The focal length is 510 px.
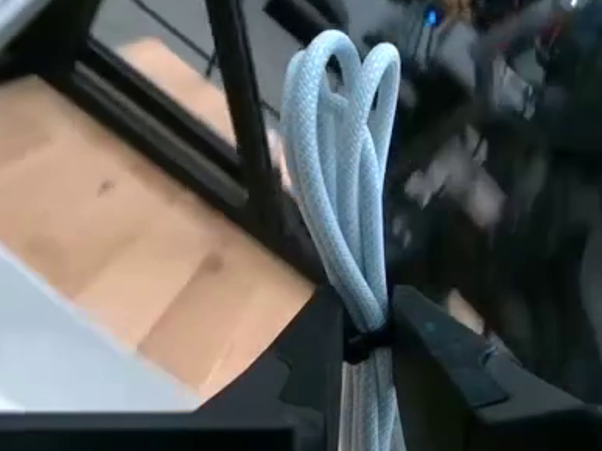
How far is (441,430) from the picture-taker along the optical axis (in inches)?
2.83

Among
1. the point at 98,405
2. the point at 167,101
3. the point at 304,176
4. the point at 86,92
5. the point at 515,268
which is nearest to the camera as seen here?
the point at 304,176

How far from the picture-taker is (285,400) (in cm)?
6.1

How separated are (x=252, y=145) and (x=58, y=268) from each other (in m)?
0.160

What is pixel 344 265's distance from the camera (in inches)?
3.77

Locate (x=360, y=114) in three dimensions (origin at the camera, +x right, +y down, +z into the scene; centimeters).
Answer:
(1.2, -2.2, 9.8)

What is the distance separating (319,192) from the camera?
9.3 centimetres

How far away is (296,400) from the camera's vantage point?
61 millimetres

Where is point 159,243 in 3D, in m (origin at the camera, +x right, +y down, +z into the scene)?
(-0.101, 0.013, 0.364)

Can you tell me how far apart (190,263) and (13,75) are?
0.645 feet

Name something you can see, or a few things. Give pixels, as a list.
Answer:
- dark tie (361,344)

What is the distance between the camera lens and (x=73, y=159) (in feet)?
1.202

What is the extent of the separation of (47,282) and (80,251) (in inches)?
1.24

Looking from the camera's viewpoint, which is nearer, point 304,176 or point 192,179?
point 304,176

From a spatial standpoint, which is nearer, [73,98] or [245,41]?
[245,41]

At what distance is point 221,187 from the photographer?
42.1cm

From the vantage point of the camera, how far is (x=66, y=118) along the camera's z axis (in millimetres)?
388

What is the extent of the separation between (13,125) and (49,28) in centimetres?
7.9
